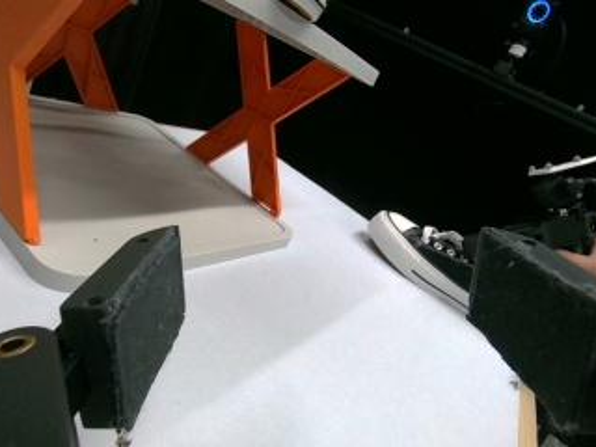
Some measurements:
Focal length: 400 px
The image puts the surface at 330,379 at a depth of 24.7 centimeters.
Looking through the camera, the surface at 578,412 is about 7.0 centimeters away.
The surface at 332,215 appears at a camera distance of 55.9 centimeters.
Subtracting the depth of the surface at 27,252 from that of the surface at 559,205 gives 24.6 centimeters.
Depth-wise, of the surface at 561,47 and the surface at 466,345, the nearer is the surface at 466,345.
